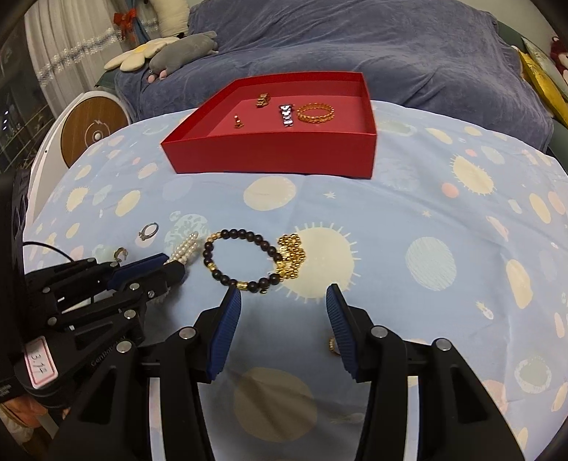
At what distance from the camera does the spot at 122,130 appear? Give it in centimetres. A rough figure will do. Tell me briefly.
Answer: Its depth is about 45 cm.
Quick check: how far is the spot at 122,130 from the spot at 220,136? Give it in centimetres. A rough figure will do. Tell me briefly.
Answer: About 49 cm, straight-line.
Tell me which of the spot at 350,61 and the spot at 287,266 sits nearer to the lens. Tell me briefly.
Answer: The spot at 287,266 is nearer the lens.
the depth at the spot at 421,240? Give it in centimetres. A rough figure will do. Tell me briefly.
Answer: Close to 16 cm.
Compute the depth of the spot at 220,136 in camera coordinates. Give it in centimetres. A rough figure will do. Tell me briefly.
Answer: It's 20 cm away.
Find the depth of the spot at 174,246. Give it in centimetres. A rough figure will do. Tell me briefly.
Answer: I'd say 19 cm.
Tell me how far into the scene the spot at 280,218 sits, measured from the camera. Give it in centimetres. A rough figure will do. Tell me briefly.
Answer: That's 19 cm.
